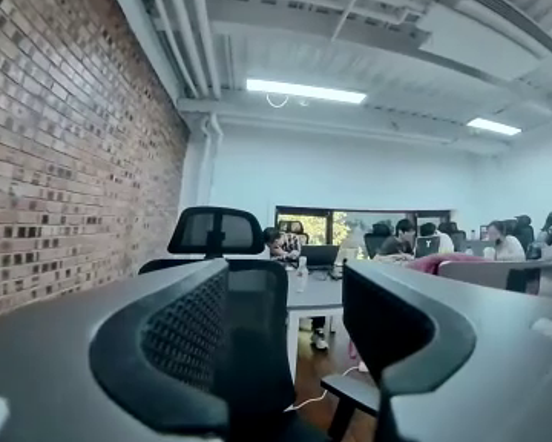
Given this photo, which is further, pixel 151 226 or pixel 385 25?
pixel 151 226

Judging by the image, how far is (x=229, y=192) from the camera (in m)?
3.087

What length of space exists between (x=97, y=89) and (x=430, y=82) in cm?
337.1

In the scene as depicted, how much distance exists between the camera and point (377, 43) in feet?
4.712

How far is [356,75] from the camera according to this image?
2.280 meters

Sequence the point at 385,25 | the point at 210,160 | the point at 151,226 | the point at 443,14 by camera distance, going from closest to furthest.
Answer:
the point at 443,14 → the point at 385,25 → the point at 151,226 → the point at 210,160

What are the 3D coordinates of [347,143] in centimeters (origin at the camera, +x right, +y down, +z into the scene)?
(109.9, -114.7, 327.8)

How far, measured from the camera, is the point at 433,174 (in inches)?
139.77

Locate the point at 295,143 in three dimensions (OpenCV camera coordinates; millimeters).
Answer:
(277, -1104, 3177)

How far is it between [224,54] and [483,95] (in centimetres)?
354.9

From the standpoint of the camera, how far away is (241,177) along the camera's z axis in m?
3.102

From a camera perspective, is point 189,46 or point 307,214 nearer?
point 189,46

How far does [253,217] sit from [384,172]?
3178 millimetres

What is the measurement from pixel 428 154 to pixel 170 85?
13.551 feet

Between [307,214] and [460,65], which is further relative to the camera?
[307,214]

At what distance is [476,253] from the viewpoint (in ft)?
5.079

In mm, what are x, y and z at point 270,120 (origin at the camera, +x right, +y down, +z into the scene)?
(-72, -1208, 2608)

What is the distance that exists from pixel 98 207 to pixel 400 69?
3145 mm

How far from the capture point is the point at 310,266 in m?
1.974

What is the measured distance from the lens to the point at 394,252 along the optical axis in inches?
100.23

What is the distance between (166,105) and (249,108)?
95.5 centimetres

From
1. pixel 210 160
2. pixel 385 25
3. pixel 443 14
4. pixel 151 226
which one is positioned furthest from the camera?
pixel 210 160

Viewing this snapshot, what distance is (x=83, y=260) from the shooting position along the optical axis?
1220 mm
